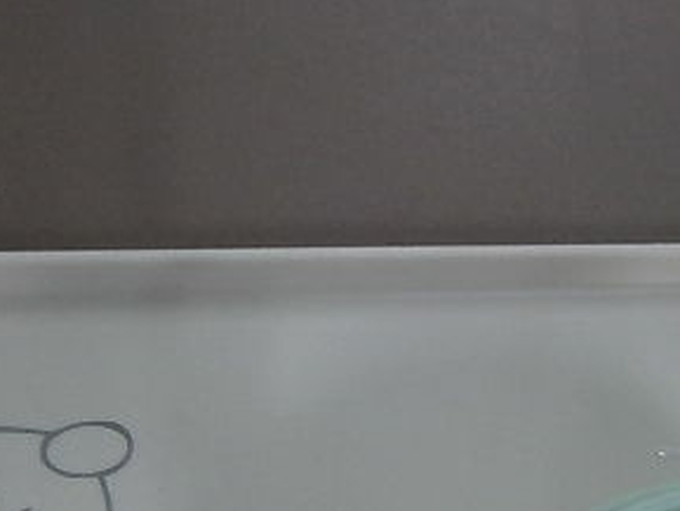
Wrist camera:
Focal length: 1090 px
Work out how far point column 210, row 93 is from the camera's viewpoint.
=> 0.260 m
Estimate depth: point column 657, row 236.
=> 0.269 m
Estimate how far from the lens point column 15, row 154 is.
=> 0.250 m
